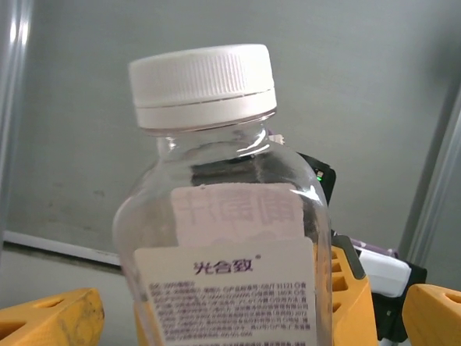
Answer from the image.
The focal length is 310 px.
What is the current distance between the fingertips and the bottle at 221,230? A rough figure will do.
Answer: Roughly 3cm.
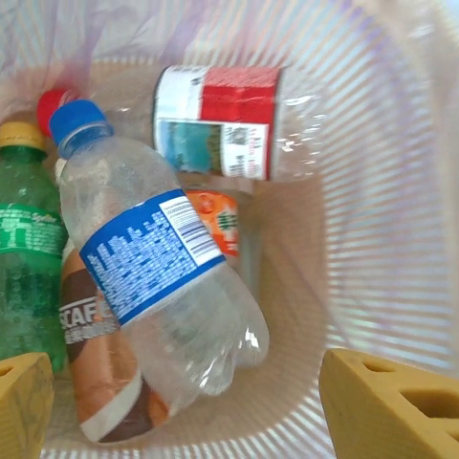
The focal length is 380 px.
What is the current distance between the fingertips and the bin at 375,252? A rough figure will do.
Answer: Roughly 14cm.
